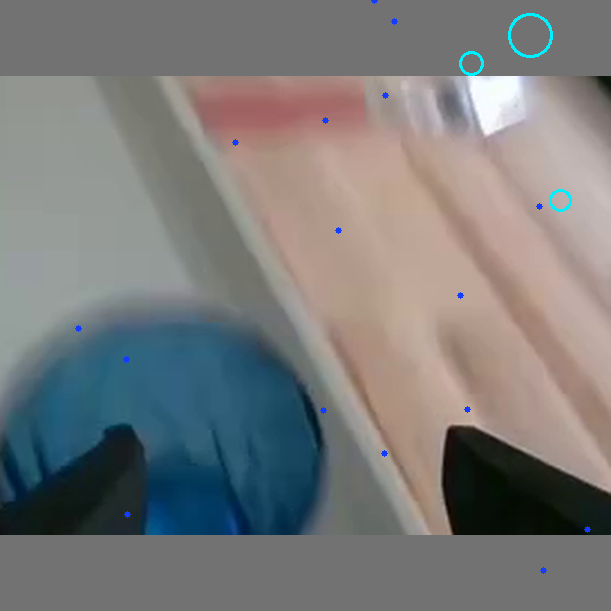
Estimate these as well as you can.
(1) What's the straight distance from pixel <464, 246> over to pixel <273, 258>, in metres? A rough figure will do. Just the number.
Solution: 0.10
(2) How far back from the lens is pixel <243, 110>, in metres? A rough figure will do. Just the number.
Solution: 0.42
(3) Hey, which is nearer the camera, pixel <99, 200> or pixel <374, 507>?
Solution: pixel <374, 507>
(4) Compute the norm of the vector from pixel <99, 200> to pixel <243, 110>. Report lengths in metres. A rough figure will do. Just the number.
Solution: 0.10
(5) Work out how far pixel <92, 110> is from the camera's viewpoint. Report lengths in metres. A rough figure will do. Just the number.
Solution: 0.40
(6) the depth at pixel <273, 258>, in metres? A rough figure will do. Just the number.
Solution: 0.35
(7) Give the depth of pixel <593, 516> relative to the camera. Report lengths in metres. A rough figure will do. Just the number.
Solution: 0.08
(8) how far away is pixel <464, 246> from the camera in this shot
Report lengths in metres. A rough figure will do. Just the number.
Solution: 0.38
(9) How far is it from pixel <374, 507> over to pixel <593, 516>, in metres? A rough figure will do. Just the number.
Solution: 0.22
